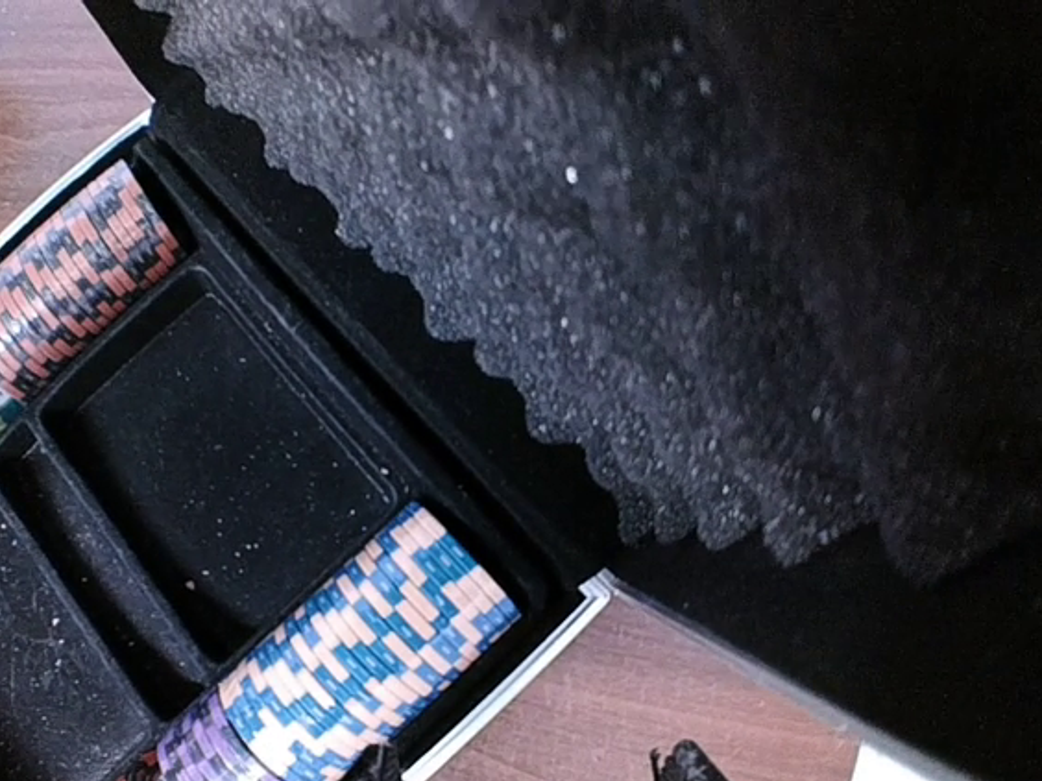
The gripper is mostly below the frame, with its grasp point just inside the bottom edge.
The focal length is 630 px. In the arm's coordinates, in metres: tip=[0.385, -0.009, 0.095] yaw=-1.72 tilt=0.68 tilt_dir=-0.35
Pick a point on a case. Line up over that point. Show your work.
Case: at (274, 401)
Going straight down, the gripper lands at: (499, 718)
Gap right in the image ≈ -0.063 m
Gap up in the image ≈ 0.085 m
Image right, in the arm's axes = (cos(yaw), sin(yaw)) = (cos(-1.72), sin(-1.72)) = (-0.149, -0.989)
Image up, in the arm's axes = (-sin(yaw), cos(yaw)) = (0.989, -0.149)
Move = gap right × image right + gap up × image up = -0.063 × (-0.149, -0.989) + 0.085 × (0.989, -0.149) = (0.093, 0.050) m
New position = tip + move = (0.385, -0.009) + (0.093, 0.050) = (0.478, 0.041) m
Length of the move = √(0.093² + 0.050²) = 0.106 m
Lined up already (within 0.02 m)? 0.106 ≥ 0.02, so no
